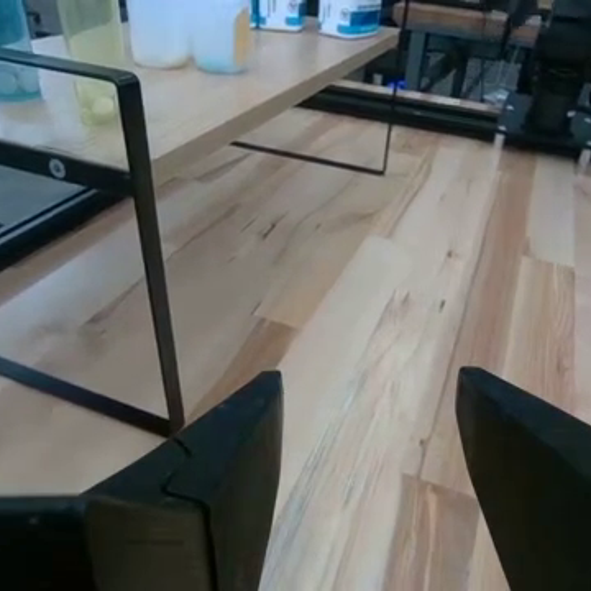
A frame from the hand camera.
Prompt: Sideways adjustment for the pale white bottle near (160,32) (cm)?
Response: Left 10.6 centimetres.

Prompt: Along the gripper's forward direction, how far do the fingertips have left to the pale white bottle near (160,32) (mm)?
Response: About 250 millimetres.

